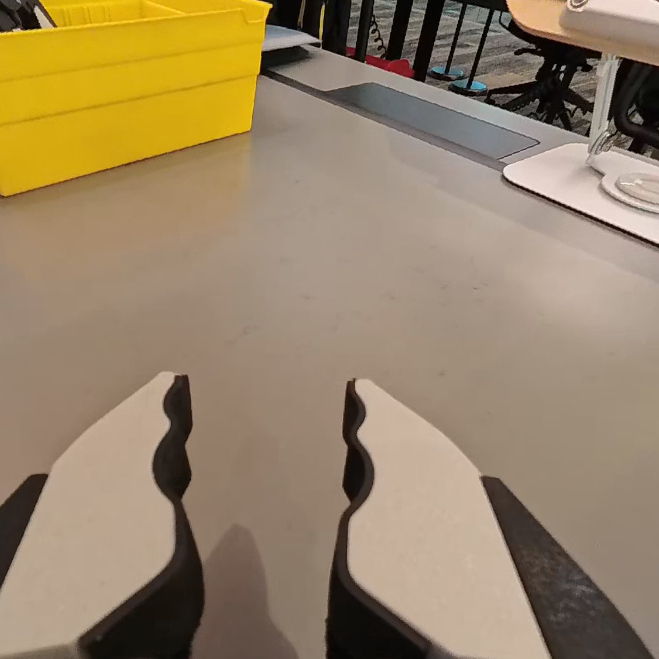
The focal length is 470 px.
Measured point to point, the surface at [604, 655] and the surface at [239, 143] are 526 millimeters apart.
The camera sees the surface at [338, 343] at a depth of 288 millimeters.
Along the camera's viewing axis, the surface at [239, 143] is 517 millimeters out.
